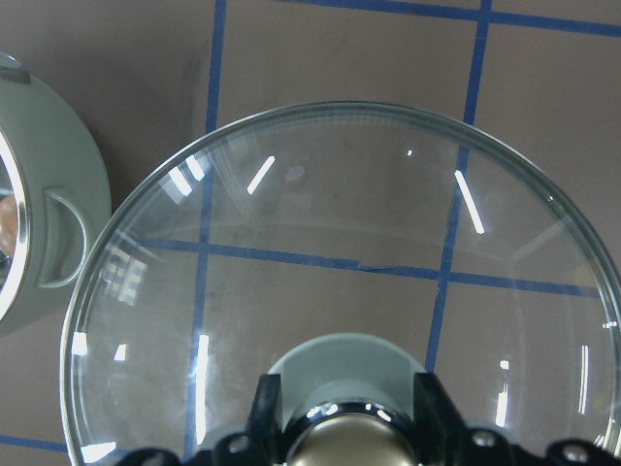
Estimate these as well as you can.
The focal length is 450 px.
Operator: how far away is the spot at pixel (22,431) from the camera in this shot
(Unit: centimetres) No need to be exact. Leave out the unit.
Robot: 48
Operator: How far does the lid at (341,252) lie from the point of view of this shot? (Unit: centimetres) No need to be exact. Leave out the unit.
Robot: 42
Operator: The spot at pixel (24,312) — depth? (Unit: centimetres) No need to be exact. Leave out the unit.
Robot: 33
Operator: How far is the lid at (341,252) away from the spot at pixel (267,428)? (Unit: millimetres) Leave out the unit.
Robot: 308
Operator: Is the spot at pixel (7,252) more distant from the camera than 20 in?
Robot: nope
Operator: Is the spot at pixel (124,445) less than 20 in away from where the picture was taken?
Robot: yep
